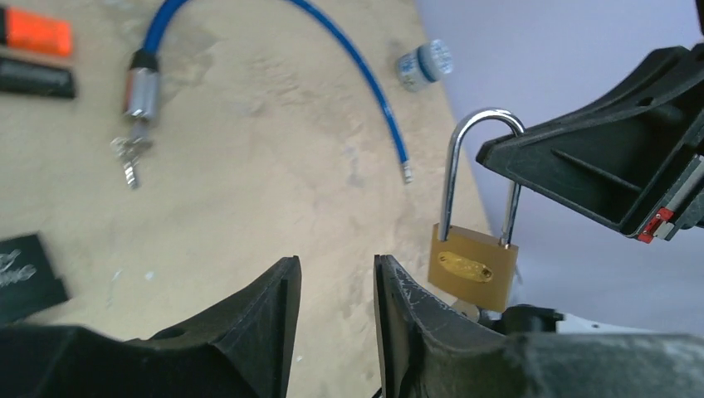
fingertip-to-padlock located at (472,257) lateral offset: Right 0.078 m
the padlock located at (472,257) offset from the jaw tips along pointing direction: 0.040 m
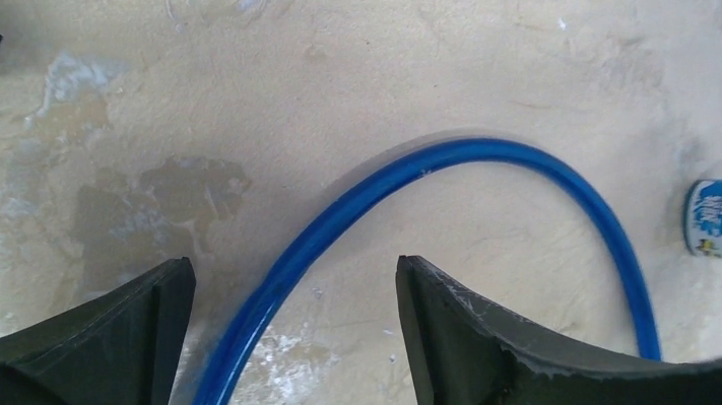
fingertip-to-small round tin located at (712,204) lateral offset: Right 0.309 m
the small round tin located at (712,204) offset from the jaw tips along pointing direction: 0.134 m
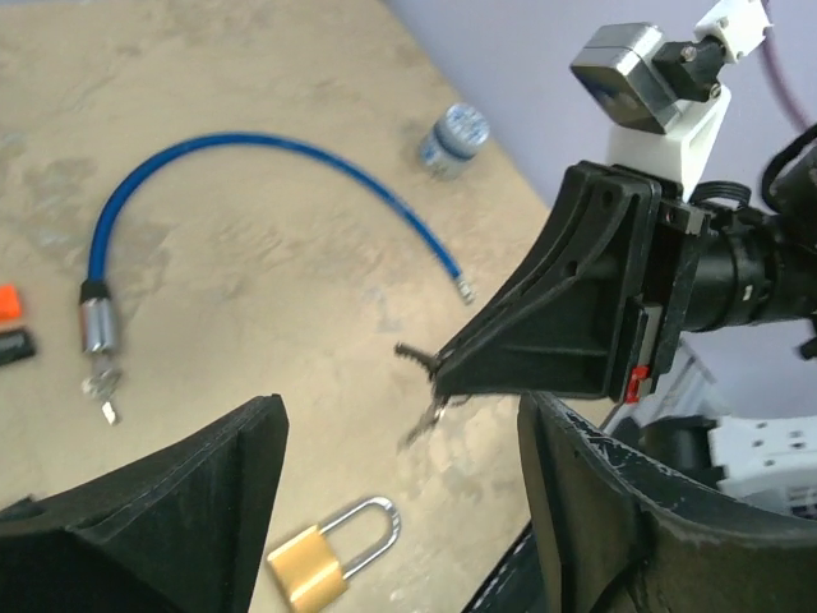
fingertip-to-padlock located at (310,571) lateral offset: Left 0.086 m
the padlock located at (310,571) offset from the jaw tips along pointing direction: 0.054 m
